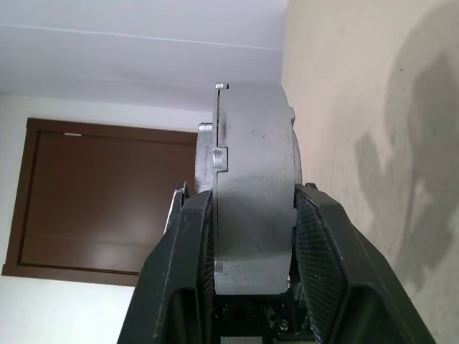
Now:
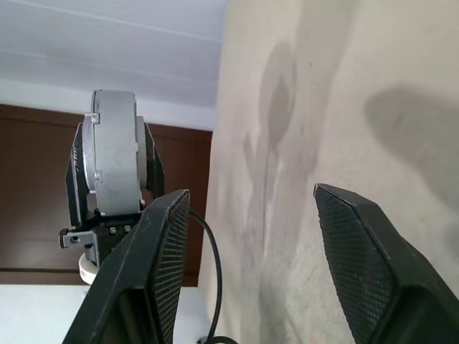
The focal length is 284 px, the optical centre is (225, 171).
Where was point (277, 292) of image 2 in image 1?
hidden
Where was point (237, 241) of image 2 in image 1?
hidden
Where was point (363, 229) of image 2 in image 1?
on the gripper
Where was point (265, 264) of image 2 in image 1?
hidden
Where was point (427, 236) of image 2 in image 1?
out of view
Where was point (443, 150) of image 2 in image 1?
out of view
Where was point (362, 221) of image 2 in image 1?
on the gripper
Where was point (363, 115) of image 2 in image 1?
out of view
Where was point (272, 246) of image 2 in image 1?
hidden
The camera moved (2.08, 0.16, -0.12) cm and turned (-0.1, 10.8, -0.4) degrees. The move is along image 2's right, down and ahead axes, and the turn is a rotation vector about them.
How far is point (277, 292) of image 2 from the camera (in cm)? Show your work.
Same point in image 1: hidden, so can't triangulate
Depth ≈ 25.0 cm
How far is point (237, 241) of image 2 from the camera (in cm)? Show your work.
Same point in image 1: hidden, so can't triangulate
Depth ≈ 39.9 cm
